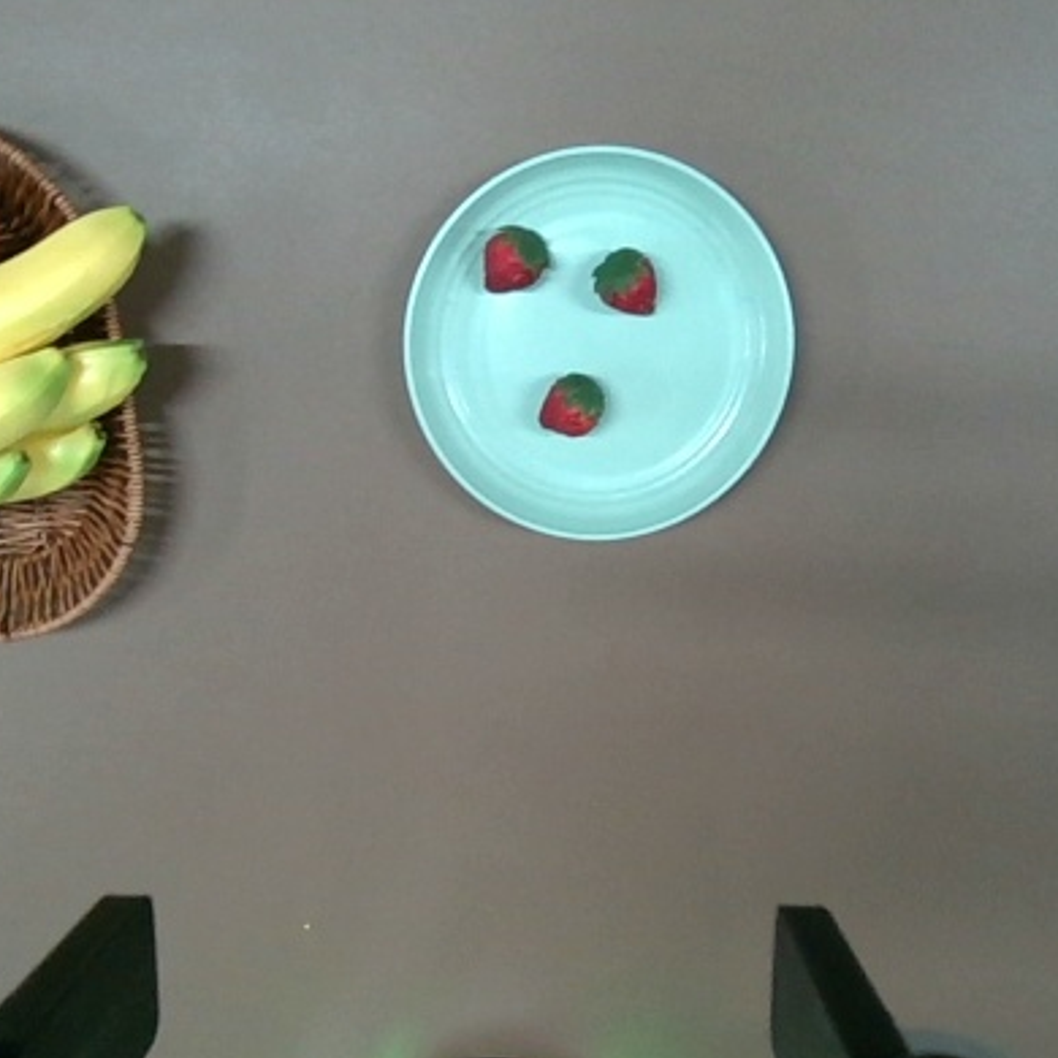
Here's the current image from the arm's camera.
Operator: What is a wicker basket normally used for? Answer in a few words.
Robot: holding or carrying things
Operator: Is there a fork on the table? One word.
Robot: No
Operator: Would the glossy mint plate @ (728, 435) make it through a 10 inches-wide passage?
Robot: Yep
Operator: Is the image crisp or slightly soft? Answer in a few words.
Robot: slightly soft
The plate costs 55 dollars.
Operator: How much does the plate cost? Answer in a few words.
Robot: 55 dollars
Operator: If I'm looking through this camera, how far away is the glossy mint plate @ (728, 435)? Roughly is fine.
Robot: Close to 22 inches.
